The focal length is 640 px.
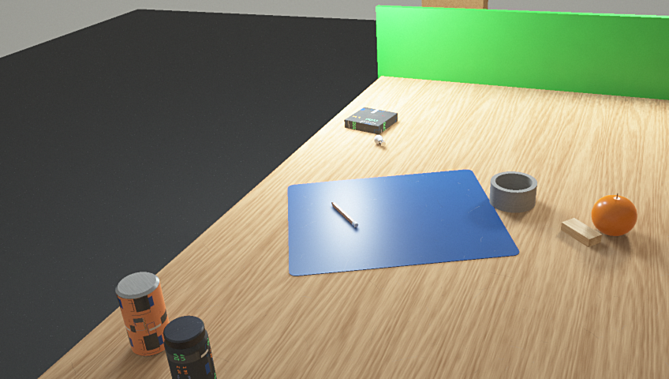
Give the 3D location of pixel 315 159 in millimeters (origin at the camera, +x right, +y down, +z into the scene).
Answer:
(-49, -74, 1616)

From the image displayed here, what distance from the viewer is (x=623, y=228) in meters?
1.197

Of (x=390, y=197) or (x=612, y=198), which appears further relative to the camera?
(x=390, y=197)

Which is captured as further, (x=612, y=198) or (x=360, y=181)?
(x=360, y=181)

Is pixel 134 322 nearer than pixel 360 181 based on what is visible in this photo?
Yes

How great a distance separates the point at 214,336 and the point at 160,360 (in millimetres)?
91

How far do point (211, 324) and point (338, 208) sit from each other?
40.9cm

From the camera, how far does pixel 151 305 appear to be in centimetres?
97.7

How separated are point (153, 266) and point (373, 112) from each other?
126.2 centimetres

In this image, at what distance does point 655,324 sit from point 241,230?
780 mm

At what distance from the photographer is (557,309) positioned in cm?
105.7

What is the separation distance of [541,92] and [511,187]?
0.649 metres

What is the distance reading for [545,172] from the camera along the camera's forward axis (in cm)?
148.0

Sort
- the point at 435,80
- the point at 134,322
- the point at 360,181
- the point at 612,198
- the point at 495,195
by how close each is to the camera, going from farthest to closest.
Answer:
1. the point at 435,80
2. the point at 360,181
3. the point at 495,195
4. the point at 612,198
5. the point at 134,322

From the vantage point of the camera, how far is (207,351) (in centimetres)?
88.3

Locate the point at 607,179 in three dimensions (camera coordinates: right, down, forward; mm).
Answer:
(608, -22, 1432)

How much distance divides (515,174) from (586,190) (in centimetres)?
16.2

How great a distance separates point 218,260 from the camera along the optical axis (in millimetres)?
1246

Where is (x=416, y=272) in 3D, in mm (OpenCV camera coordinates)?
(149, 150, 1172)

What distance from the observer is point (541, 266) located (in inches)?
45.79

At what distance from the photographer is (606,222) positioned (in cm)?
120.2

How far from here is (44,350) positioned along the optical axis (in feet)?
7.162

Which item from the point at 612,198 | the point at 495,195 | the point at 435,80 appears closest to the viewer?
the point at 612,198
